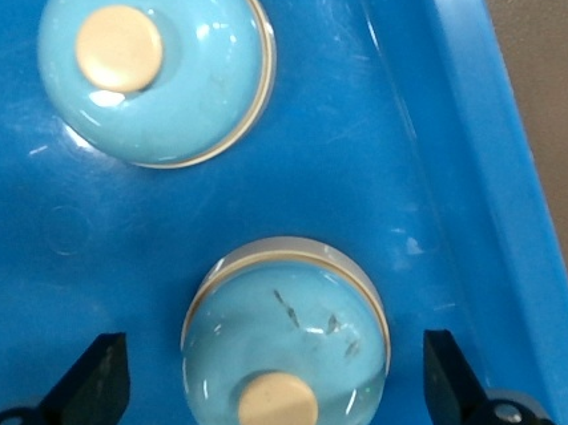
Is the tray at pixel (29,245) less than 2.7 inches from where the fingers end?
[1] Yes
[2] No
2
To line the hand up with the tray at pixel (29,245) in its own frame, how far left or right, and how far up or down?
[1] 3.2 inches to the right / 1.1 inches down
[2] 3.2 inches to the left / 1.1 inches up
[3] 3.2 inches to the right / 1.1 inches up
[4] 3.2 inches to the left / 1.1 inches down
2
